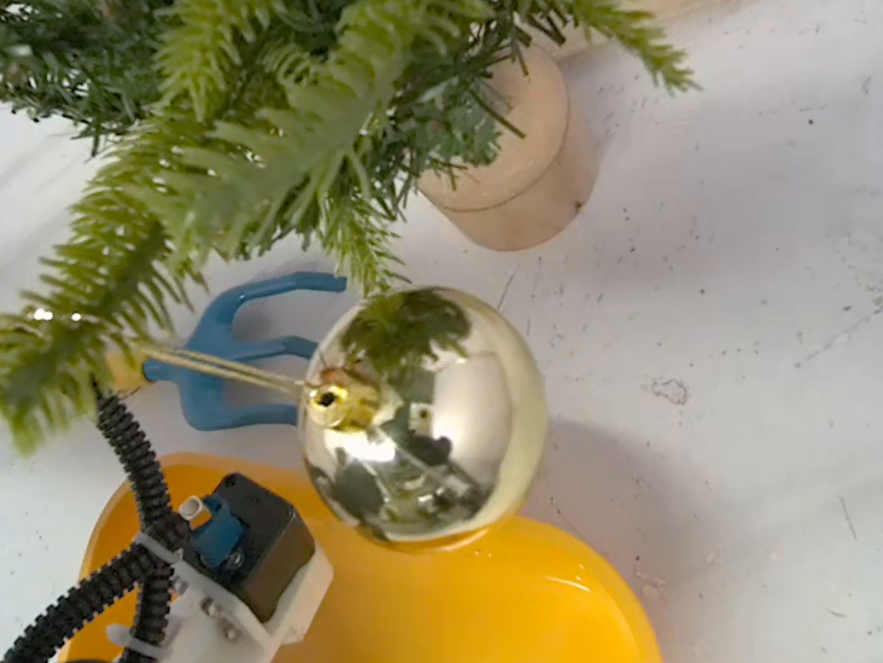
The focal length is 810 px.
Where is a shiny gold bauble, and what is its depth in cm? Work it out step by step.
Pixel: (422, 420)
Endpoints: (301, 445), (542, 385)
Span in pixels = sqrt((542 - 301)^2 + (445 - 385)^2) = 248 px
True span ≈ 6.1 cm
Distance = focal length * true span / span in pixels = 810 * 6.1 / 248 = 19.9 cm
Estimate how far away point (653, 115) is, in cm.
36.8
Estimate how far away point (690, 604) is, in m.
0.31
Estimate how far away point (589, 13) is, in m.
0.17
